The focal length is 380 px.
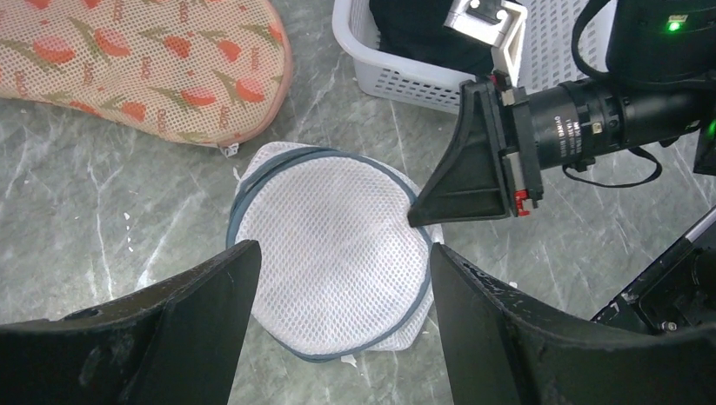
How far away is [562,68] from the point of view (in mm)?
411

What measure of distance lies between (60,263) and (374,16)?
0.384 m

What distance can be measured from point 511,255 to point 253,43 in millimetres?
327

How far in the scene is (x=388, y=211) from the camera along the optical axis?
30.9 centimetres

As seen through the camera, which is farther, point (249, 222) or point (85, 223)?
point (85, 223)

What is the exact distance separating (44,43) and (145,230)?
176 mm

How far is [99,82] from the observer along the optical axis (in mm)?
325

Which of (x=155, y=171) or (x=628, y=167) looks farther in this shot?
(x=628, y=167)

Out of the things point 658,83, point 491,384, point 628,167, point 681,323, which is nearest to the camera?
point 491,384

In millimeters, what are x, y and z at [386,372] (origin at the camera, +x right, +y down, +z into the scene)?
(25, 150, 329)

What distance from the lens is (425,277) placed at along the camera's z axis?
1.014 ft

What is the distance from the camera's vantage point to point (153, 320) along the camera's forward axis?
75 millimetres

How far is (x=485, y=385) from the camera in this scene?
0.086m

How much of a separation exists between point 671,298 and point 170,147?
531 mm

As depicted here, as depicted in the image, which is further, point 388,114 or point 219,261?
point 388,114

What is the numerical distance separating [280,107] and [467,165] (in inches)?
8.15

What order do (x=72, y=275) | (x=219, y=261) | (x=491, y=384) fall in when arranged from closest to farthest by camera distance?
(x=491, y=384) → (x=219, y=261) → (x=72, y=275)

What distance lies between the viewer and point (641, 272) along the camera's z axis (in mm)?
403

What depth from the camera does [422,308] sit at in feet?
1.048

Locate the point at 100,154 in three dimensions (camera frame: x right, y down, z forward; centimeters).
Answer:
(-23.7, -4.5, 34.4)

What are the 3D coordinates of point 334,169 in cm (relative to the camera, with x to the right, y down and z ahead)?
(-1.9, -2.6, 29.9)

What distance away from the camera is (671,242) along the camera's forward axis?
0.419m

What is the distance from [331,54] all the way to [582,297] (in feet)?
1.218
